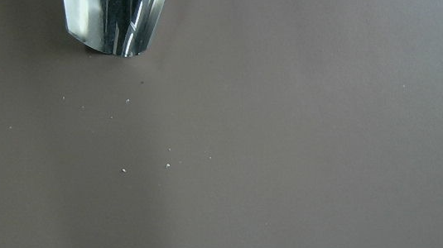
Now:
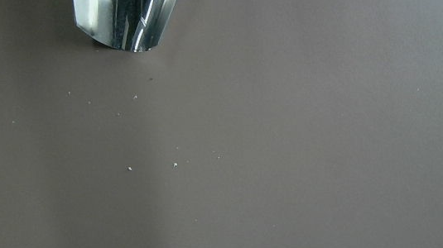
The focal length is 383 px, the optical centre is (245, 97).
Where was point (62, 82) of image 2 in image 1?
[57, 88]
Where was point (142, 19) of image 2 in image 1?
[132, 24]
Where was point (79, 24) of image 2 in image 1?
[70, 31]
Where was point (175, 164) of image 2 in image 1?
[168, 164]
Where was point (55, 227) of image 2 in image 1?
[52, 229]
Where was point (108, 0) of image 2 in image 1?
[98, 7]
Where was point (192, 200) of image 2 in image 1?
[185, 200]
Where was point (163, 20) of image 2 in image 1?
[151, 25]
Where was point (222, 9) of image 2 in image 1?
[209, 13]
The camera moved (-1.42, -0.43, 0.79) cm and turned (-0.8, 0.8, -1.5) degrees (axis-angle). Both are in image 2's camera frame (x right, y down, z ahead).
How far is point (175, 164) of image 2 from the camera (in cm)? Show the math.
Match in image 1: (168, 164)
Lens distortion: small
With the camera's turn undone = (168, 164) rotated by (0.8, -0.8, 1.5) degrees = (161, 157)
Parallax in x = 161 - 175 = -14 px
Pixels from centre = 161 - 245 = -84 px
Depth = (focal length * move right - pixels from centre * move ahead) / parallax = (383 * (-1.42) - (-84) * 0.79) / (-14) = (-543.86 - (-66.36)) / (-14) = -477.5 / (-14) = 34.1 cm
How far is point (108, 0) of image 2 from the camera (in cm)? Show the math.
Match in image 1: (98, 7)
Lens distortion: small
With the camera's turn undone = (98, 7) rotated by (0.8, -0.8, 1.5) degrees = (94, -3)
Parallax in x = 94 - 108 = -14 px
Pixels from centre = 94 - 245 = -151 px
Depth = (focal length * move right - pixels from centre * move ahead) / parallax = (383 * (-1.42) - (-151) * 0.79) / (-14) = (-543.86 - (-119.29)) / (-14) = -424.57 / (-14) = 30.3 cm
